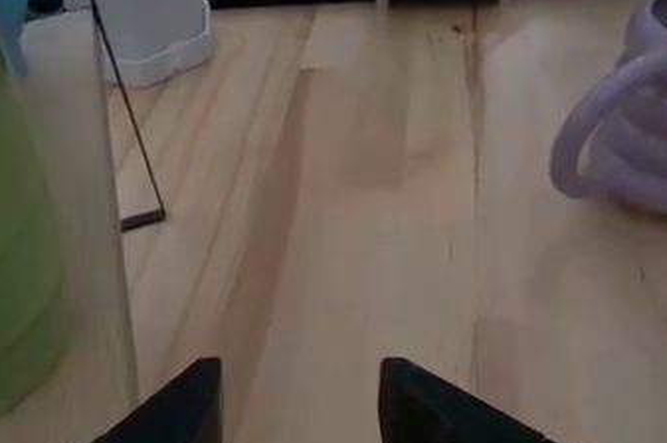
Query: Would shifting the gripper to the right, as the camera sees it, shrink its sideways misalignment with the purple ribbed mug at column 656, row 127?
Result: yes
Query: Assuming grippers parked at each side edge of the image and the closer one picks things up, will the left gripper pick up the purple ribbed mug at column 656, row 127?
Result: no
